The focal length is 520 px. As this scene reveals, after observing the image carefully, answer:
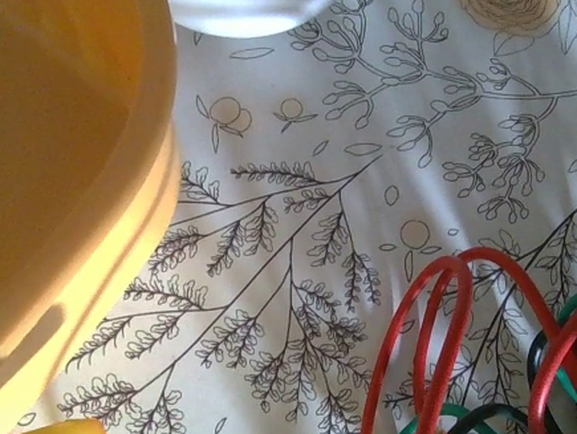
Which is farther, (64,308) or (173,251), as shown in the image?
(173,251)

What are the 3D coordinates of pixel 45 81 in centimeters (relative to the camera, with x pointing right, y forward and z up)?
(-7.1, 16.2, 3.9)

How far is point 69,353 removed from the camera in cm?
13.4

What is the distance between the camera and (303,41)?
17.1 centimetres

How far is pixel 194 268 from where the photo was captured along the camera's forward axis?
0.151 metres

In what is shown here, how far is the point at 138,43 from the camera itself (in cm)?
9.8

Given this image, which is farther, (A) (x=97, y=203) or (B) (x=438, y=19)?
(B) (x=438, y=19)

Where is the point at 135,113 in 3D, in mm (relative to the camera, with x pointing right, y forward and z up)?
(-26, 92, 17)

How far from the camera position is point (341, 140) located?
162mm

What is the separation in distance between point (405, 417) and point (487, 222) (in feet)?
0.207

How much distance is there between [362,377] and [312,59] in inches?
3.96

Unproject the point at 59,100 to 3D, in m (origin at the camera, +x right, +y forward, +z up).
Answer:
(-0.067, 0.160, 0.034)

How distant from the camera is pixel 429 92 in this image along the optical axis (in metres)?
0.166

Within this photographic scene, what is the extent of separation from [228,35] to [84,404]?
11.8 cm

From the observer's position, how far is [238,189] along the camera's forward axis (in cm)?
15.7

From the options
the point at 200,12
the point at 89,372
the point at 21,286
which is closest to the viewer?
the point at 21,286

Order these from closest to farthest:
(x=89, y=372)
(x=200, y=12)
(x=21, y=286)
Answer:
(x=21, y=286), (x=89, y=372), (x=200, y=12)

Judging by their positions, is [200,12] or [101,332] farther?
[200,12]

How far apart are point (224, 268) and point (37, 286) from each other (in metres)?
0.070

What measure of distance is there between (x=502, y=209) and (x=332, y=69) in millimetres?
70

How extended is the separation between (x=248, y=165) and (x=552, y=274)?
0.321 ft

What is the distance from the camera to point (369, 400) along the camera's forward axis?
0.137m

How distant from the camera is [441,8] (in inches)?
6.89
